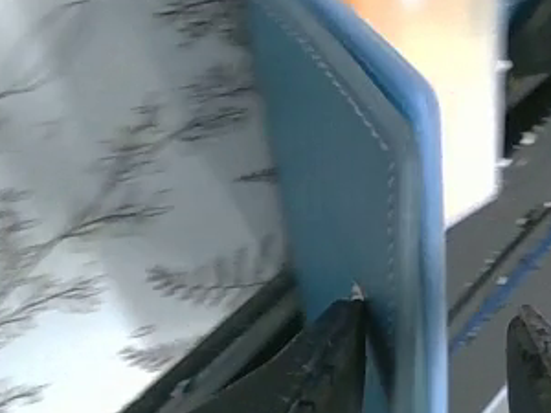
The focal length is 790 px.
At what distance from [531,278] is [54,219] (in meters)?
0.210

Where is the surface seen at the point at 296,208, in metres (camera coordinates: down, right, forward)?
(0.000, 0.006, 0.185)

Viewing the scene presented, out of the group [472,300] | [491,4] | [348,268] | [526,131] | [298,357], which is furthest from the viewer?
[472,300]

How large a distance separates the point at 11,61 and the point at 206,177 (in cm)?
5.1

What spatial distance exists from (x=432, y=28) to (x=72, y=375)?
0.374 ft

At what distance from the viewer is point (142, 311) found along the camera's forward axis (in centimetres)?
18.7

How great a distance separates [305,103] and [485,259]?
0.156 meters

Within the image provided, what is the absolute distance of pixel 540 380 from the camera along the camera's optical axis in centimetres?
9.8

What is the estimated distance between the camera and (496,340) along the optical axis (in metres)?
0.310

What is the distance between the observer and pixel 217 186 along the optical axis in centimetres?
18.6

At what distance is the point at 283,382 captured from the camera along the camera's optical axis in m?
0.102

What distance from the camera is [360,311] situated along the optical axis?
5.40 inches

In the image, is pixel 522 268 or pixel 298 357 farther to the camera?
pixel 522 268

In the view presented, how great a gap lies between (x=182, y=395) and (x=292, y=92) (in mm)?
89

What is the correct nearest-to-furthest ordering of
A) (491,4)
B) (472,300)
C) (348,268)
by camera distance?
(348,268) → (491,4) → (472,300)

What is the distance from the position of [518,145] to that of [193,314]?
0.133 meters

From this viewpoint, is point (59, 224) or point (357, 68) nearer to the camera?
point (357, 68)

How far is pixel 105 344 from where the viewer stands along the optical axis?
0.183 metres

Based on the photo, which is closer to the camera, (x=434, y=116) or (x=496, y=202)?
(x=434, y=116)

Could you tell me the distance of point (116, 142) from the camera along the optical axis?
164 mm

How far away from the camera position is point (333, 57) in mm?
131

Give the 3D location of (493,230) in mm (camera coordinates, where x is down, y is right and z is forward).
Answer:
(9, 79, 278)

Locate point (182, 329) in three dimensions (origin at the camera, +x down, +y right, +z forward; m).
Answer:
(0.029, -0.021, 0.197)
